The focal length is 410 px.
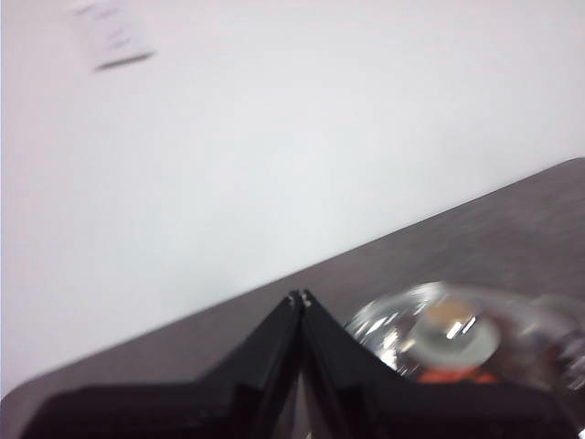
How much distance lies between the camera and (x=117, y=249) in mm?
748

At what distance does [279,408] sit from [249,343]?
16mm

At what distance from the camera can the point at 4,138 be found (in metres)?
0.651

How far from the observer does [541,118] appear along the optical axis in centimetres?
101.1

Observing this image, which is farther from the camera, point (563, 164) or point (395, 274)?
point (563, 164)

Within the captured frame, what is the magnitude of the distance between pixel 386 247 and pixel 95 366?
1.993ft

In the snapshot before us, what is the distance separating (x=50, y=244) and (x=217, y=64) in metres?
0.420

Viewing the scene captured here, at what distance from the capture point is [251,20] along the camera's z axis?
730mm

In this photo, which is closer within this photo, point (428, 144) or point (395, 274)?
point (395, 274)

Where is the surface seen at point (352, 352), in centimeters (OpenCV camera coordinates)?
(1.2, 2.9, 9.1)

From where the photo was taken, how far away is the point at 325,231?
2.929 ft

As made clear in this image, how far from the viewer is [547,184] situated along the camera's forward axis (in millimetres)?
996

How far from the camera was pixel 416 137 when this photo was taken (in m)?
0.903

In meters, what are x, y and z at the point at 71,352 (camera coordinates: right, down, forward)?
(-0.417, 0.243, 0.765)

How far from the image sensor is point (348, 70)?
81.0 centimetres

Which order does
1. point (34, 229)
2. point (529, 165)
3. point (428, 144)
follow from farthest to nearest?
point (529, 165)
point (428, 144)
point (34, 229)

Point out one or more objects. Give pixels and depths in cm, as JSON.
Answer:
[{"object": "lid", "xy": [456, 334], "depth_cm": 34.1}]

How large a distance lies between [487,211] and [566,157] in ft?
1.110
